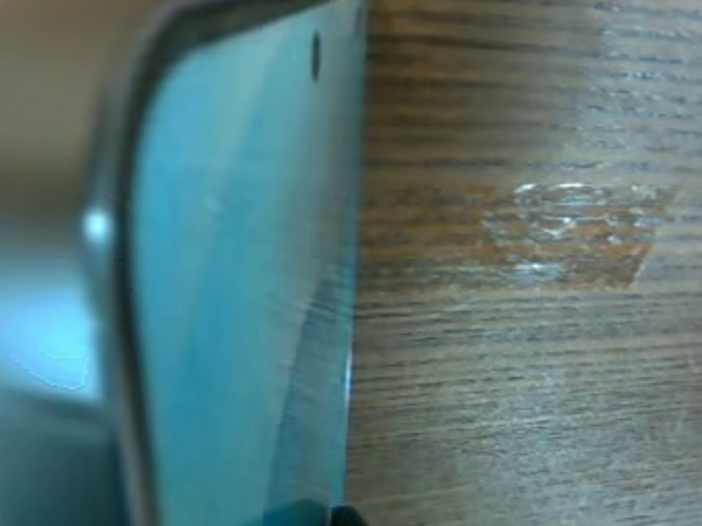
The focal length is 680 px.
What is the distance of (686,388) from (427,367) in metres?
0.058

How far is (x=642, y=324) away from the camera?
125mm

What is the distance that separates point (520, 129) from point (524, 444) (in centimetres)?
6.0

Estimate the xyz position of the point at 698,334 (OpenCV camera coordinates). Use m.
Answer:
(0.063, 0.013, 0.132)

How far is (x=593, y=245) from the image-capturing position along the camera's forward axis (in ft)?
0.373

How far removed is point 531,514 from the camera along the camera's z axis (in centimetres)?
13.7

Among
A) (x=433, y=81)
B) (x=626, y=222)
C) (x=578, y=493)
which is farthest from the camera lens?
(x=578, y=493)

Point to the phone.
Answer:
(220, 342)

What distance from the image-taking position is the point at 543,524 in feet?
0.458

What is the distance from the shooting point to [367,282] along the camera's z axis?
101 millimetres

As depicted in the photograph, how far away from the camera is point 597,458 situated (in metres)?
0.137

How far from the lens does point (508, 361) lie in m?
0.117

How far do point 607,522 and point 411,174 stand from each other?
9.6 cm

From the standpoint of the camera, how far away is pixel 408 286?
0.104 metres

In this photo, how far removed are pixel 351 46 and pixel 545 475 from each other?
0.092m

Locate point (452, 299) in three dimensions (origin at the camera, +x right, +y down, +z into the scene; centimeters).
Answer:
(1.5, 0.6, 10.8)

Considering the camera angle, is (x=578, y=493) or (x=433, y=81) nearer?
(x=433, y=81)

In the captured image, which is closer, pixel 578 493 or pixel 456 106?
pixel 456 106
